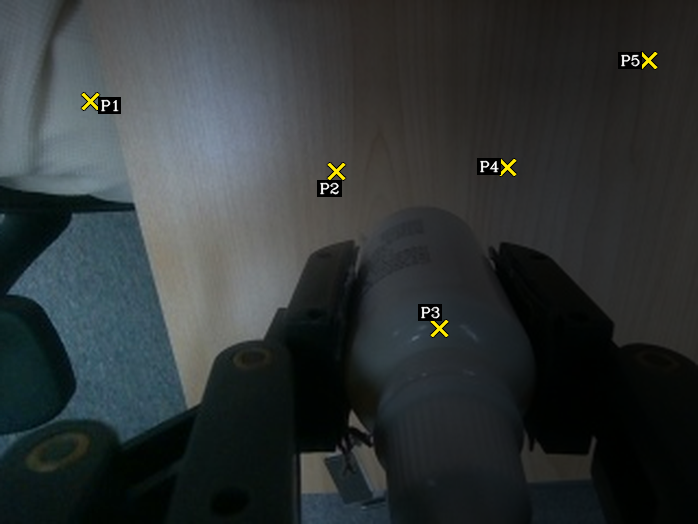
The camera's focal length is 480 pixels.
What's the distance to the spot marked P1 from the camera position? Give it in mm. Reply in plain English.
It's about 264mm away.
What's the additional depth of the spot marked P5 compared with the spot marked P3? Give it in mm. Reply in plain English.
About 139mm.
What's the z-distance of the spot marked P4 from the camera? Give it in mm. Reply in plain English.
I'd say 235mm.
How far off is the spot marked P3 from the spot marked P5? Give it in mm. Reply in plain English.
Straight line: 215mm.
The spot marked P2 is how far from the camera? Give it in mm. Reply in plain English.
238mm.
